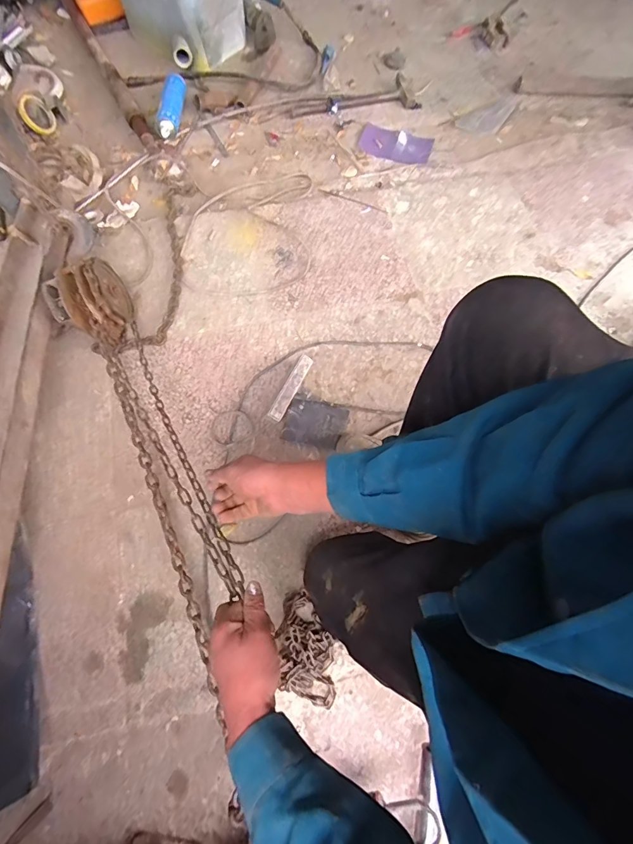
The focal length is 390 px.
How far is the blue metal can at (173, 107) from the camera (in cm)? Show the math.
Edges: (178, 74), (163, 140)
Physical size ≈ 20.5 cm
Size in pixels = √((178 − 163)² + (140 − 74)²) = 68 px
Depth = focal length × physical size / size in pixels = 390 × 20.5 / 68 = 117.6 cm
